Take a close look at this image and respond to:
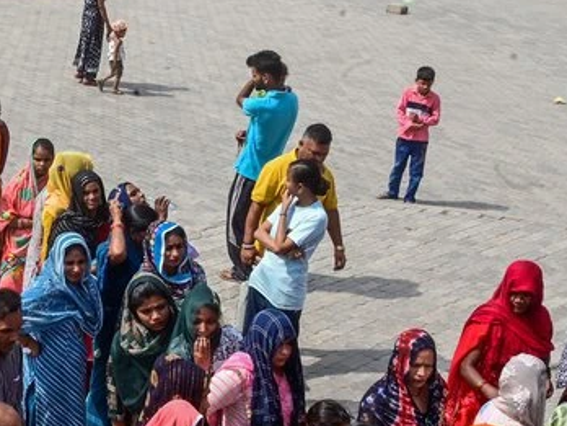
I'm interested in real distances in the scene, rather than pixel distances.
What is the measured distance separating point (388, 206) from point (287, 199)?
4.55 m

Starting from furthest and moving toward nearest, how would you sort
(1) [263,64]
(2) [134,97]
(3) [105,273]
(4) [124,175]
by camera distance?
(2) [134,97]
(4) [124,175]
(1) [263,64]
(3) [105,273]

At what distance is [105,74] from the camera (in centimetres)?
1568

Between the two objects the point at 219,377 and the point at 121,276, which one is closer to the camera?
the point at 219,377

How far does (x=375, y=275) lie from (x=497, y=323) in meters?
3.84

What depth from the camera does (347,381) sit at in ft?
26.1

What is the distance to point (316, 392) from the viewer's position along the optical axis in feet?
25.4

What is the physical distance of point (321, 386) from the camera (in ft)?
25.8

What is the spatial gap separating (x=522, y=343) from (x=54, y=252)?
7.57 ft

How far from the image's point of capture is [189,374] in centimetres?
498

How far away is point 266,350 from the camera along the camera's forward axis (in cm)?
517

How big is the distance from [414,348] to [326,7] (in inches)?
667

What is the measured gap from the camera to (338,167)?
41.5 ft

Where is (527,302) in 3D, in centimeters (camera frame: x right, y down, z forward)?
(116, 43, 601)

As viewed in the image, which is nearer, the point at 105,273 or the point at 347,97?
the point at 105,273

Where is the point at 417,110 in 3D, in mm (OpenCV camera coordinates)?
(1196, -916, 11318)

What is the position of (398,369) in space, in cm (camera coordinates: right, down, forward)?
(48, 66, 524)

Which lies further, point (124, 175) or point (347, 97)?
point (347, 97)

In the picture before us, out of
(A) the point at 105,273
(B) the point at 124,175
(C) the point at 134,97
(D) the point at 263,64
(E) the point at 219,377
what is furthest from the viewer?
(C) the point at 134,97

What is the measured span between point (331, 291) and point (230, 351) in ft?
13.1

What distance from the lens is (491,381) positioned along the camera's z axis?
5.98m

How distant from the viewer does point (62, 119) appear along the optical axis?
13.4 metres

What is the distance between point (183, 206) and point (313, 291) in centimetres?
192
